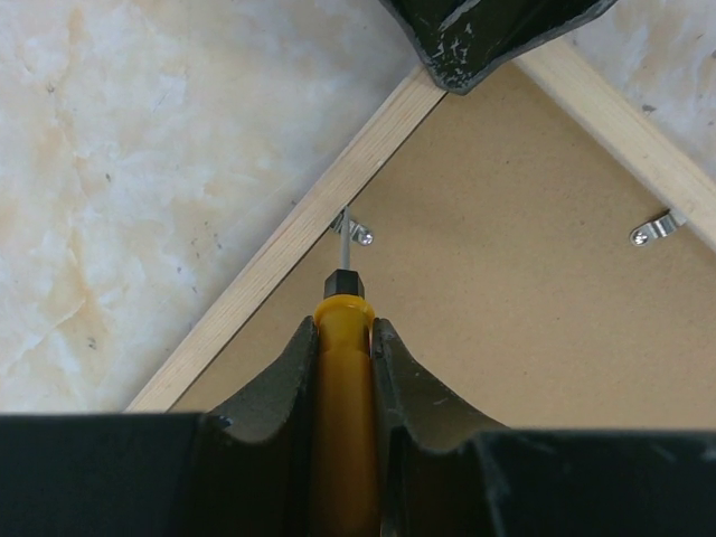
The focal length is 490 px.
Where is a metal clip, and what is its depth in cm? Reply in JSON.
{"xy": [662, 226], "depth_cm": 18.7}
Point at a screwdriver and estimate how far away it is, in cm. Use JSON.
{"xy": [346, 480], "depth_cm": 9.1}
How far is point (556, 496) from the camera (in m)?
0.031
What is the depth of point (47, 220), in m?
0.238
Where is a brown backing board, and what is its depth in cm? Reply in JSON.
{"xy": [583, 330], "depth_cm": 20.1}
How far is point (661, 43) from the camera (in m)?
0.184
